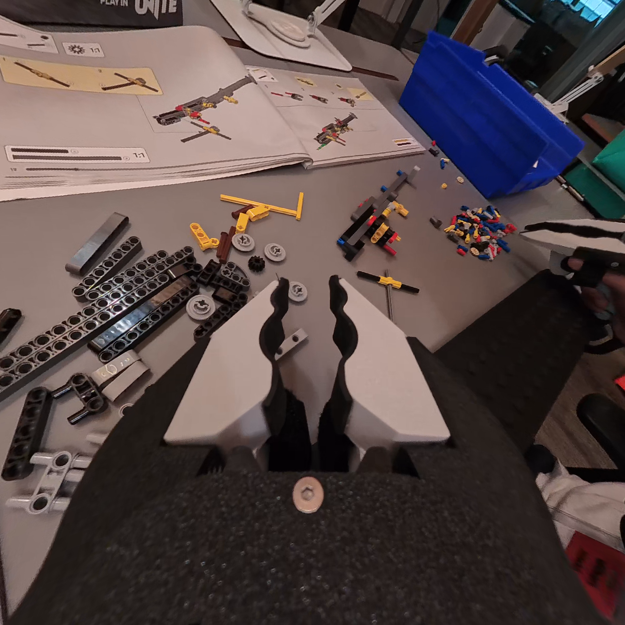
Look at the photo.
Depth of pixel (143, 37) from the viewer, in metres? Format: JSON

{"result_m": 0.276}

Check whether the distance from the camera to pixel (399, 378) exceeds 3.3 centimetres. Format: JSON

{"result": true}

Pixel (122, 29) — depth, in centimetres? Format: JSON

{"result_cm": 30.0}

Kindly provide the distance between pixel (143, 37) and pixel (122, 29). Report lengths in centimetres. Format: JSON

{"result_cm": 5.7}

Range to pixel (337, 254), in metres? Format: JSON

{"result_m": 0.260}

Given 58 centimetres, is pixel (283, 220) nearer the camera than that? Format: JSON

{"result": true}

